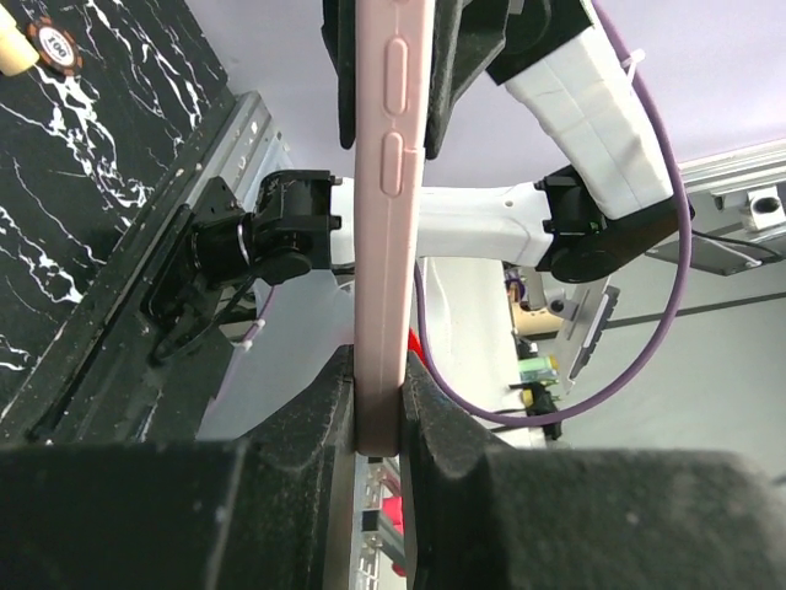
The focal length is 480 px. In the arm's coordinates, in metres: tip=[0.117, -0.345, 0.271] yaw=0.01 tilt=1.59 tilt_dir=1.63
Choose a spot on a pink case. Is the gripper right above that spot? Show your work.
Pink case: at (385, 184)
Going straight down, the gripper lands: left of the image
Gap right in the image ≈ -0.066 m (measured in the arm's xy plane; from this camera angle, the point appears right of the landing spot)
Gap up in the image ≈ -0.011 m
Image right, in the arm's axes = (cos(yaw), sin(yaw)) = (cos(0.01), sin(0.01)) = (1.000, 0.010)
Image up, in the arm's axes = (-sin(yaw), cos(yaw)) = (-0.010, 1.000)
Move = gap right × image right + gap up × image up = -0.066 × (1.000, 0.010) + (-0.011) × (-0.010, 1.000) = (-0.066, -0.012) m
Target = tip + move = (0.117, -0.345) + (-0.066, -0.012) = (0.051, -0.357) m
Length of the move = √((-0.066)² + (-0.012)²) = 0.067 m
Lined up (within 0.02 m)? 0.067 ≥ 0.02, so no
